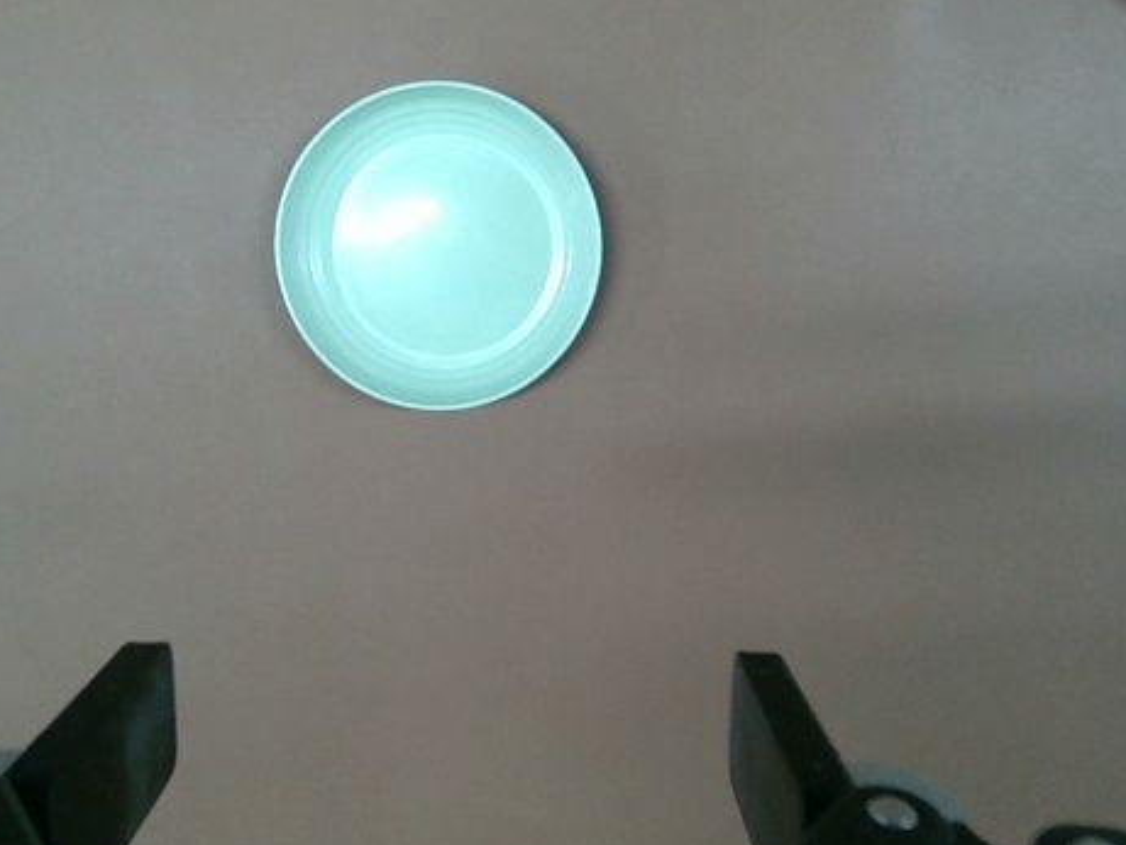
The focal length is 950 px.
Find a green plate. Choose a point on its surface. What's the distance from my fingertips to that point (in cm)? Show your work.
Where the fingertips would meet: at (456, 698), depth ≈ 16.4 cm
Green plate: at (440, 218), depth ≈ 59.7 cm
Ahead = object depth − fingertip depth = 59.7 − 16.4 = 43.3 cm
Right of the fingertips ≈ -3.7 cm
Down from the fingertips ≈ -13.9 cm
Straight-line distance = √(ahead² + right² + down²) = √(43.3² + (-3.7)² + (-13.9)²) = 45.6 cm
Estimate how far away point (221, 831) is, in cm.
64.9
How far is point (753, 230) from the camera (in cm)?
59.4
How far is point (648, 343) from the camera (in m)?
0.604
